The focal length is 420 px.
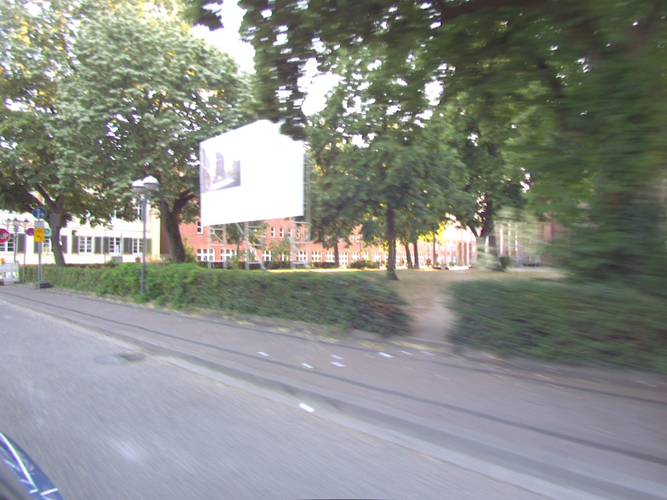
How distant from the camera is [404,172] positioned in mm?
15442

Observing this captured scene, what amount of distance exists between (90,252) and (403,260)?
169ft

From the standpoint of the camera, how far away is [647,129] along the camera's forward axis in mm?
4783

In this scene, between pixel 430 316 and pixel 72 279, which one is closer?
pixel 430 316

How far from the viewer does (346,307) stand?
24.4 feet

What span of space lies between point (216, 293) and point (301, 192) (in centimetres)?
322

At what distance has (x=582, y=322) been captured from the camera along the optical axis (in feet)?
15.9

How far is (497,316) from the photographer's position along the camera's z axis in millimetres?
5482

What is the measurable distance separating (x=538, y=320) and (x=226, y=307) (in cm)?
706

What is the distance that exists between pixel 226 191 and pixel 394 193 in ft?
23.8

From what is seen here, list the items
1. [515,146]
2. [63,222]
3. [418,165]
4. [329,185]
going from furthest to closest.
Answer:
[63,222] → [329,185] → [418,165] → [515,146]

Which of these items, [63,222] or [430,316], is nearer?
[430,316]

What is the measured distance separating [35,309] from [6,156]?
27.7 ft

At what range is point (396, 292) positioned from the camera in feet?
22.0

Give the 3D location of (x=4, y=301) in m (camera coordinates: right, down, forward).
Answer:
(-11.76, 1.80, 15.25)

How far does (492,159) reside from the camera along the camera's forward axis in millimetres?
25976

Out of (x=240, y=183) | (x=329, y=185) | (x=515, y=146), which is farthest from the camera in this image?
(x=329, y=185)

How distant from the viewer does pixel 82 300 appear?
48.1 ft

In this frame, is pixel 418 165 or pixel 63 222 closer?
pixel 418 165

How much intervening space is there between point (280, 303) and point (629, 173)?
6328mm

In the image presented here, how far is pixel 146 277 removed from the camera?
43.2 ft

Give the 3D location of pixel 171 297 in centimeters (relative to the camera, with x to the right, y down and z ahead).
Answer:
(-457, 129, 1191)

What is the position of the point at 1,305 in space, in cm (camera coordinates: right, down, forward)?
(-1152, 186, 1480)
